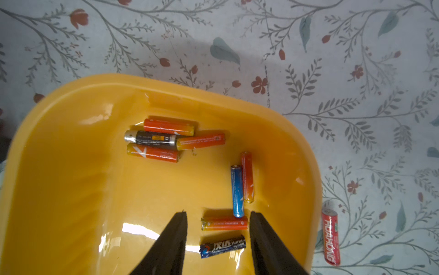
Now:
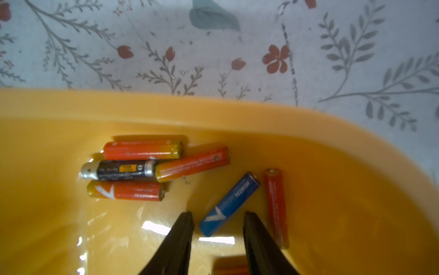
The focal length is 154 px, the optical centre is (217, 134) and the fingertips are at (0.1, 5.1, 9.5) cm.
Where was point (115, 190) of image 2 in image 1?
[147, 150]
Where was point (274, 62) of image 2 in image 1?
[258, 86]
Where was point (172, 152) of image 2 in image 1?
[189, 131]
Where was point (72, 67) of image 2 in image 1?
[125, 64]
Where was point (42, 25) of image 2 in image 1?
[109, 33]
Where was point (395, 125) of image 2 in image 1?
[323, 136]
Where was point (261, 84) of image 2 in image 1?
[249, 98]
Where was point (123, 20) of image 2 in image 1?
[167, 42]
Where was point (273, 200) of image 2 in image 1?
[243, 169]
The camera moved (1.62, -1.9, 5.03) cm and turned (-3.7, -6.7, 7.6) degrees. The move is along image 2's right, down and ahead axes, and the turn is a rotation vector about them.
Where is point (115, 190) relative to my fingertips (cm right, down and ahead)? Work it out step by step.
Match in image 1: (147, 150)
Lens distortion: small
With the camera's turn undone = (147, 150) rotated by (3.7, 6.7, -7.6) degrees = (170, 147)
Parallax in x = 170 - 115 = 55 px
Pixels from centre = 170 - 217 = -47 px
Depth = (focal length · move right - pixels from centre · move ahead) / parallax = (154 · 1.62 - (-47) · 5.03) / 55 = (249.48 - (-236.41)) / 55 = 485.89 / 55 = 8.8 cm
Right of the camera ≈ -5.9 cm
Down from the camera ≈ 3.0 cm
From the fingertips = (right, down, depth) - fingertips = (-5.9, 3.0, 8.8) - (0.1, 5.1, 9.5) = (-6.0, -2.1, -0.7) cm
Between the fingers? no
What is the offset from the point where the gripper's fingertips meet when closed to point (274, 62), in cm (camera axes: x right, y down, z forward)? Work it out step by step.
Match in image 1: (258, 86)
Lens distortion: small
With the camera's turn undone = (258, 86) rotated by (3.7, 6.7, -7.6) degrees = (271, 66)
Parallax in y = 66 - 62 = 4 px, too small to triangulate
Estimated depth ≈ 9.4 cm
Right of the camera ≈ 3.5 cm
Down from the camera ≈ -4.1 cm
From the fingertips = (right, down, depth) - fingertips = (3.5, -4.1, 9.4) - (0.1, 5.1, 9.5) = (3.4, -9.2, -0.1) cm
Between the fingers? no
